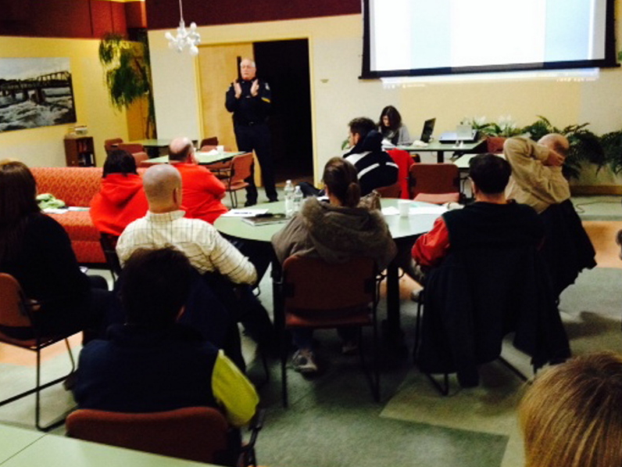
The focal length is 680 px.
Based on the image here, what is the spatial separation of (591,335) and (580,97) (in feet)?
17.0

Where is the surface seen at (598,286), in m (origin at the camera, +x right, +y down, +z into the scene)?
(2.16, 0.40, 5.16)

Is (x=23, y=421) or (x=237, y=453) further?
(x=23, y=421)

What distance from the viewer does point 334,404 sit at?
11.4 feet

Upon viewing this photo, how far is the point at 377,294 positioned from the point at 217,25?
7.64 m

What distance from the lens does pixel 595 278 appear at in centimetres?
537

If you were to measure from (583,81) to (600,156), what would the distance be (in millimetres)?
959

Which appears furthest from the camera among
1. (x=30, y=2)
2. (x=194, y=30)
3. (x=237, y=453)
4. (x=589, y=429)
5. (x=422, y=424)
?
(x=30, y=2)

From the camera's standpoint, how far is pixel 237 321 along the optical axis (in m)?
3.62

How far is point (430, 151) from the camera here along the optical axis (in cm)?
742

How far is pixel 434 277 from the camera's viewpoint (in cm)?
336

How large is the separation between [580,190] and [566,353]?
6.00m

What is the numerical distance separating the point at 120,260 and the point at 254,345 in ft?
3.89

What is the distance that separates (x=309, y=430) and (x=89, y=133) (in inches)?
407

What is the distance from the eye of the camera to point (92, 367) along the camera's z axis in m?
1.95

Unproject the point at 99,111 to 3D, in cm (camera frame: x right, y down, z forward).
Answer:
(-394, -227, 1258)

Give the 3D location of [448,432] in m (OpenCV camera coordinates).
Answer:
(0.63, 0.92, 3.17)

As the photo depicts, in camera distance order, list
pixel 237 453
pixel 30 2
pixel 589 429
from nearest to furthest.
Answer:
pixel 589 429
pixel 237 453
pixel 30 2

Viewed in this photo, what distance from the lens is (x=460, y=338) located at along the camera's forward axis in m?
3.29

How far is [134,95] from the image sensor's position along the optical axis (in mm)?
12043

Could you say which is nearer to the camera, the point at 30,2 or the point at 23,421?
the point at 23,421

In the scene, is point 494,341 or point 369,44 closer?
point 494,341

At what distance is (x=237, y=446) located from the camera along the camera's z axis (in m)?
2.04
